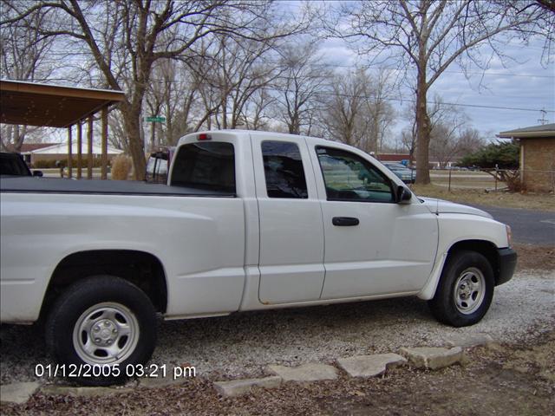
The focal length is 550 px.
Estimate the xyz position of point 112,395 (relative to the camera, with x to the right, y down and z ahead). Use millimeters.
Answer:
(-1111, 1263, 3695)

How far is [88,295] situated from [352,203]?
2.35 metres

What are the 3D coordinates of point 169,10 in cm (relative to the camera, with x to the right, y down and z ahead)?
(-348, -636, 1770)

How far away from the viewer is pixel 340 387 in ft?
13.4

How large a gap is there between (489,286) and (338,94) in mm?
47449

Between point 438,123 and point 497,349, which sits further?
point 438,123

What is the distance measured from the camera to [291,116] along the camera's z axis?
51250 millimetres

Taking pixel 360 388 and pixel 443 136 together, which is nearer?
pixel 360 388

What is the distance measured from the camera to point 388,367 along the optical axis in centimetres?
445

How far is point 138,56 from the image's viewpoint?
59.7 feet

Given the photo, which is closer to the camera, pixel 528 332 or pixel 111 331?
pixel 111 331

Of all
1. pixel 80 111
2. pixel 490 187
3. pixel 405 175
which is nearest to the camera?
pixel 80 111

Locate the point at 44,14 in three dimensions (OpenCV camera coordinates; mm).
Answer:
(-7059, -5876, 16656)

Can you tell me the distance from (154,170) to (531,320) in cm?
963

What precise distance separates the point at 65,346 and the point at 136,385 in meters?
0.58

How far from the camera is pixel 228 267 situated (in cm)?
424

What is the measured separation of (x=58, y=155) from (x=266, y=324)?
3016 inches

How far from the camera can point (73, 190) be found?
379cm

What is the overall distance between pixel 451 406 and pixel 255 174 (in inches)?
89.0

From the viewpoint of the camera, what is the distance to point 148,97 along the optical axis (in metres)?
40.2

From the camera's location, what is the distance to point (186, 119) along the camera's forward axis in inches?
1697

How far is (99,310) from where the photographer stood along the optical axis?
3801mm

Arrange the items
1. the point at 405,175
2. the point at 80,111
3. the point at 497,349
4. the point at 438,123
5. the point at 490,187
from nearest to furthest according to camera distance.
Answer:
the point at 497,349 → the point at 80,111 → the point at 490,187 → the point at 405,175 → the point at 438,123
